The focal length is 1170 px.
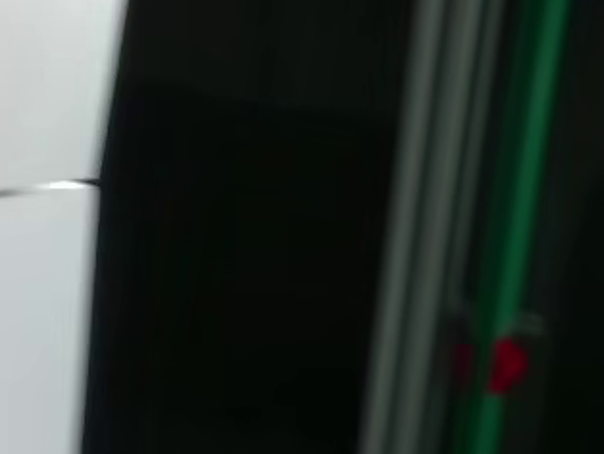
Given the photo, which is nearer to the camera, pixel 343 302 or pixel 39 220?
pixel 39 220

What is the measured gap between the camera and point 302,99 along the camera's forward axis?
237.5 cm

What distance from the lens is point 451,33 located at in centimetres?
221.2

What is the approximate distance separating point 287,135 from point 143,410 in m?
0.73

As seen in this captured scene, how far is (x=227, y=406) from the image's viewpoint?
8.362 feet

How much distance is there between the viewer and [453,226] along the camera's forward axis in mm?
2247

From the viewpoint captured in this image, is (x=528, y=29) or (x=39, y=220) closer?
(x=39, y=220)

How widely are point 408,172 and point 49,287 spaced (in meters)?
1.49

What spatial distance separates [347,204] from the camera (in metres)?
2.37

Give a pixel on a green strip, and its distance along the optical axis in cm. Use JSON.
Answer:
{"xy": [512, 277], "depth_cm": 223.1}

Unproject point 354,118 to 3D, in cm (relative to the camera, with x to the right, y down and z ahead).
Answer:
(10.5, -21.4, 233.6)

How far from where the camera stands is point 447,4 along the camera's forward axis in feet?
7.29

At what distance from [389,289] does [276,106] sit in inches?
17.49

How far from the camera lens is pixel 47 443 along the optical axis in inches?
32.73

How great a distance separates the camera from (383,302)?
2.28 meters

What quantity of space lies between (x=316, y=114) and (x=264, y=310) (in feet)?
1.41

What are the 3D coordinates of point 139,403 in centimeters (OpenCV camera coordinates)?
(-36.7, 39.8, 264.0)
